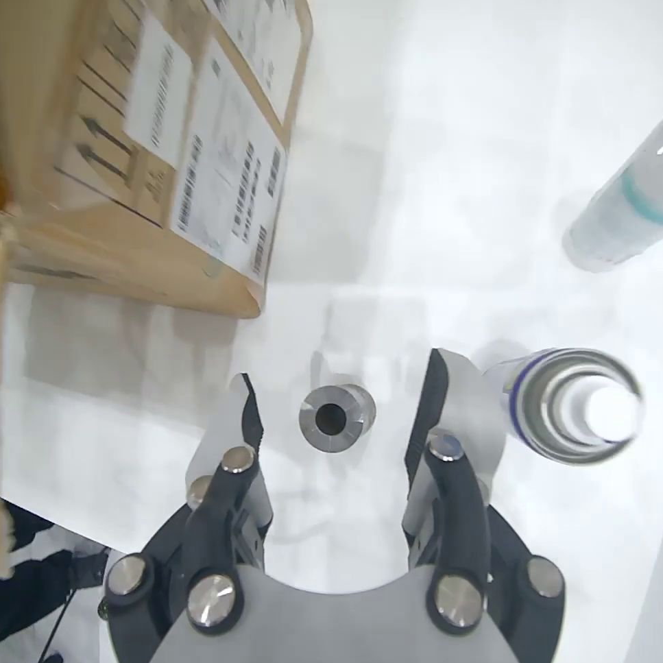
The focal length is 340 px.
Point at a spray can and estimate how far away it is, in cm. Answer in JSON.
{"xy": [572, 404], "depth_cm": 10.6}
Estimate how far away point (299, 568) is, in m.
0.24
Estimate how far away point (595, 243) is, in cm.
17.5
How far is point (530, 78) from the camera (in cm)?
21.4
